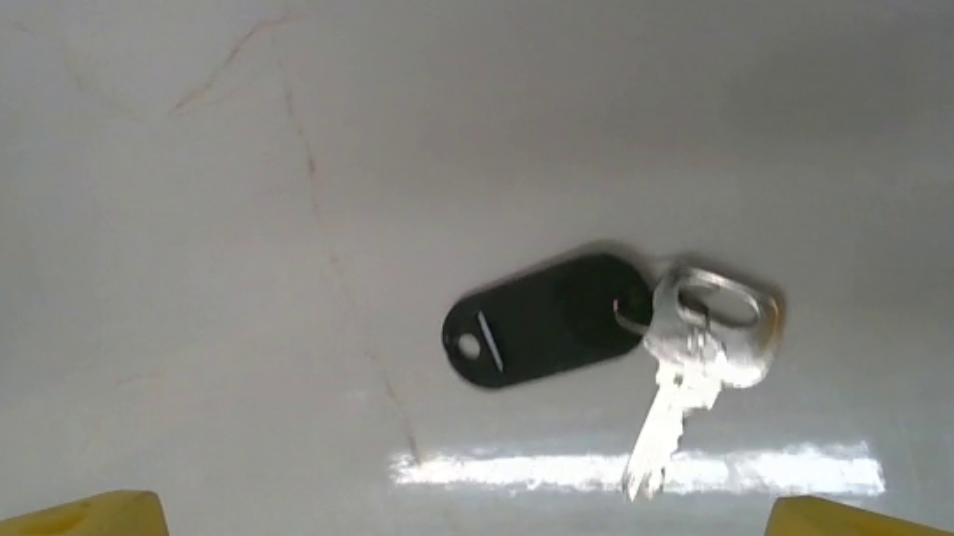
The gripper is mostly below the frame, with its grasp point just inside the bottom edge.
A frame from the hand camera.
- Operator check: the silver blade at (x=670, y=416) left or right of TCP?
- Right
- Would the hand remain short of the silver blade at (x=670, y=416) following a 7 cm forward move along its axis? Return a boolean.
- False
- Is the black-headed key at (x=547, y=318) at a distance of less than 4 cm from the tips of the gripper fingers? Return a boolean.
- False
